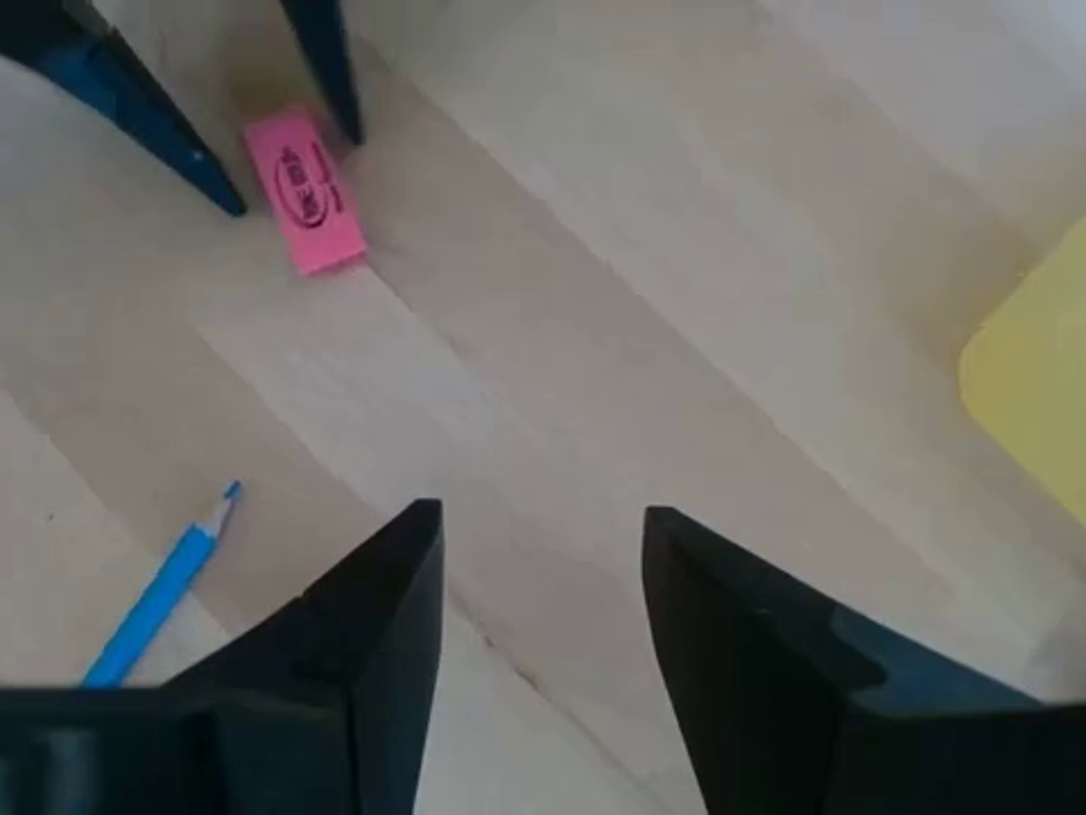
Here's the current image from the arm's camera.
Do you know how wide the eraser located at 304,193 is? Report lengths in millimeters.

Close to 19 mm.

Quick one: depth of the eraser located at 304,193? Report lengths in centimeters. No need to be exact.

It's about 20 cm away.

